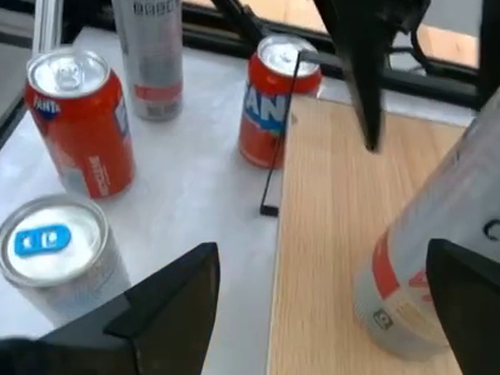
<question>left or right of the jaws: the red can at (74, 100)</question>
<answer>Left</answer>
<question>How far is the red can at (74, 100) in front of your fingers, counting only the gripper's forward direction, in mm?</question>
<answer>175 millimeters</answer>
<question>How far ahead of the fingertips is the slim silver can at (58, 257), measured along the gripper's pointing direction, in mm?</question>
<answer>72 millimeters</answer>
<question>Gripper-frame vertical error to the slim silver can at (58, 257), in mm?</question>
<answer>38 millimeters down</answer>
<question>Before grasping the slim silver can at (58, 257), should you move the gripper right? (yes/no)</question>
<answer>No</answer>
